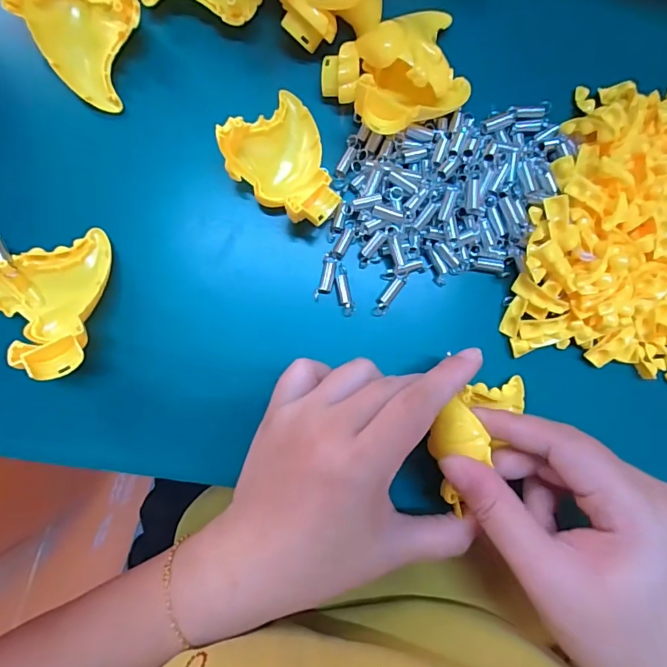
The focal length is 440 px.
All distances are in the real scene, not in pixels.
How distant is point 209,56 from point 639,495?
0.297 metres

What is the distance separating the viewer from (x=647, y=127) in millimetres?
245

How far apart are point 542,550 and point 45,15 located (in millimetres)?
344

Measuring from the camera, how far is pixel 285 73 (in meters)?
0.256

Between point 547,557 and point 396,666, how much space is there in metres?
0.081

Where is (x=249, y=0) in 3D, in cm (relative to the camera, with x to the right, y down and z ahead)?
(-4.5, -17.8, 23.7)

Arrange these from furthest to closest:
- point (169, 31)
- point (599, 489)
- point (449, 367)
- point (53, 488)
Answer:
1. point (53, 488)
2. point (169, 31)
3. point (449, 367)
4. point (599, 489)

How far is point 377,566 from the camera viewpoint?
202 millimetres

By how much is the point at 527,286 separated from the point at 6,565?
0.508 m

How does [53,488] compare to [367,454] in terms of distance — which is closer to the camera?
[367,454]

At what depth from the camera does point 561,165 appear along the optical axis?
0.237 m

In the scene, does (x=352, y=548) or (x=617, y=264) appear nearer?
(x=352, y=548)

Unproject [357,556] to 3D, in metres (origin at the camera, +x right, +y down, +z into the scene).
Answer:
(0.011, 0.098, 0.196)

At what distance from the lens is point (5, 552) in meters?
0.407

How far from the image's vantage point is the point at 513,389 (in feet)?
0.802

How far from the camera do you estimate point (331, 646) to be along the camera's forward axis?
0.199m

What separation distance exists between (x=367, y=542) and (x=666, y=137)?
0.868 feet

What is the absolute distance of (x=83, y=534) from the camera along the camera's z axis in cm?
58.1

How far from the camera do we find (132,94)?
9.39 inches

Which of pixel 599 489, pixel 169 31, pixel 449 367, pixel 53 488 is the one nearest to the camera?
pixel 599 489

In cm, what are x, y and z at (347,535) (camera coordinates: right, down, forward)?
(0.6, 8.7, 19.2)

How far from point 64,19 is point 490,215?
9.62 inches

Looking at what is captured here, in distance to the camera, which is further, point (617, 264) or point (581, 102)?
point (581, 102)
